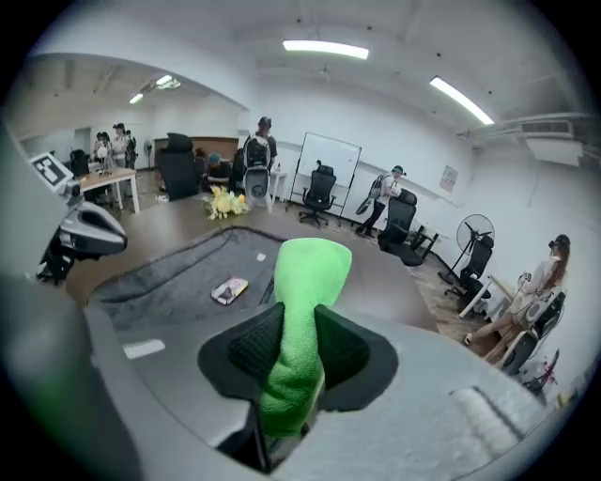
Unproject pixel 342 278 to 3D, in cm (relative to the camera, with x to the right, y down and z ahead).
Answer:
(3.6, 3.8, 12.0)

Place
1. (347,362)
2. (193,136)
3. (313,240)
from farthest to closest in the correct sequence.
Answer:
(193,136), (313,240), (347,362)

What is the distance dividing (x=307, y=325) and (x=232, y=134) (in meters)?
4.27

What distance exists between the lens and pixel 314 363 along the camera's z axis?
3.53 inches

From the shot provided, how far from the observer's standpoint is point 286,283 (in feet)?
0.36

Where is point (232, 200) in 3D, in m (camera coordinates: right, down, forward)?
(-0.308, -0.155, 0.589)

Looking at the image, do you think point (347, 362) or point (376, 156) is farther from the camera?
point (376, 156)

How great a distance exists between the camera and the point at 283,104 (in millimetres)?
2472

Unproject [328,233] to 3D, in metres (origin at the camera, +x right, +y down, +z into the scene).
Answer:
(0.128, -0.008, 0.669)

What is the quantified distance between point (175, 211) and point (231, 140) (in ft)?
12.17

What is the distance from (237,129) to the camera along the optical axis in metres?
2.89

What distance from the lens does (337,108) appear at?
228.6 centimetres

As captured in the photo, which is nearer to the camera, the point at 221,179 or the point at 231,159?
the point at 221,179

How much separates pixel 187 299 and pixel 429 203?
3.97 metres

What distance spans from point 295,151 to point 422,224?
300.6 cm

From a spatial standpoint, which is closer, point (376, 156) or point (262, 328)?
point (262, 328)

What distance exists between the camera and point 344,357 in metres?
0.07

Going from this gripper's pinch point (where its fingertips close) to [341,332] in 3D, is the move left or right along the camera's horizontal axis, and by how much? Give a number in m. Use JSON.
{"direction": "right", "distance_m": 0.030}

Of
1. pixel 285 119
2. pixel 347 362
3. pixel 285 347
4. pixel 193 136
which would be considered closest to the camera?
pixel 347 362

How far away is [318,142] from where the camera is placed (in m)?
2.55

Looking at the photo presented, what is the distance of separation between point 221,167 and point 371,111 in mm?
3131

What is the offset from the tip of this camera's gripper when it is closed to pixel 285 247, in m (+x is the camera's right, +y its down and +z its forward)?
(-0.008, -0.041, 0.027)

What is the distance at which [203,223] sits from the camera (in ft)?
1.58

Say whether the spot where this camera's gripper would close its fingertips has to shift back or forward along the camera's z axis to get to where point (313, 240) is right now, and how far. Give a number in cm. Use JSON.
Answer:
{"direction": "forward", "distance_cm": 2.3}

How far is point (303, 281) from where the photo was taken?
106 mm

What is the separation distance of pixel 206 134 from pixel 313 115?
2960 millimetres

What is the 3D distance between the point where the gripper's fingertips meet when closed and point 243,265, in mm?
248
